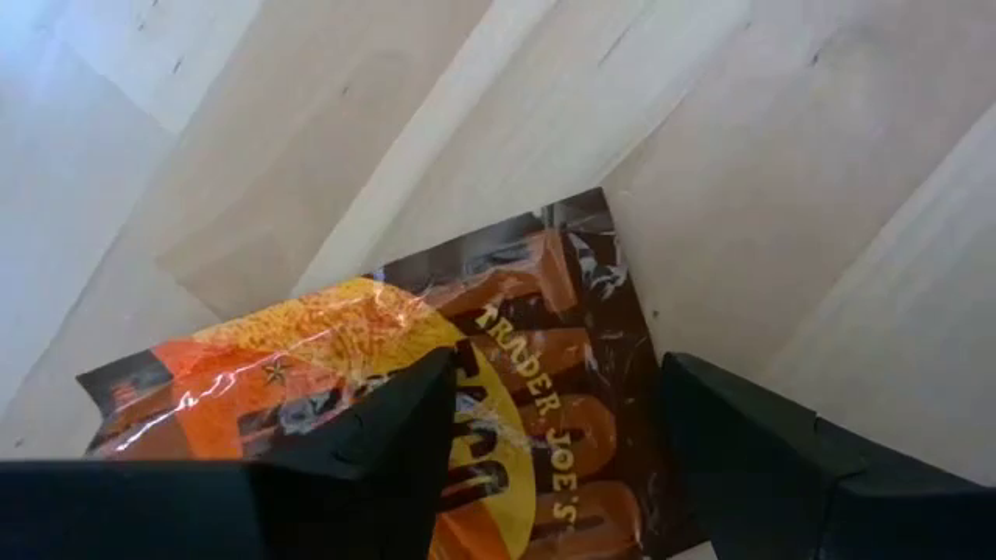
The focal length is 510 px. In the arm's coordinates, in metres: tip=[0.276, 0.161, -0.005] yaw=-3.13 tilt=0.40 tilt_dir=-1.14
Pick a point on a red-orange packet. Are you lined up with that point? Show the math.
Red-orange packet: pixel (514, 388)
Going straight down, the gripper lands at: (549, 373)
Error right in the picture ≈ -0.007 m
Error up in the picture ≈ -0.002 m
Picture right, in the arm's axes = (cos(yaw), sin(yaw)) = (cos(-3.13), sin(-3.13)) = (-1.000, -0.012)
Picture up, in the arm's axes = (-sin(yaw), cos(yaw)) = (0.012, -1.000)
Move = error right × picture right + error up × picture up = -0.007 × (-1.000, -0.012) + (-0.002) × (0.012, -1.000) = (0.007, 0.002) m
Target = tip + move = (0.276, 0.161) + (0.007, 0.002) = (0.283, 0.163) m
Length of the move = √(0.007² + 0.002²) = 0.007 m
Lined up (within 0.02 m)? 0.007 < 0.02, so yes
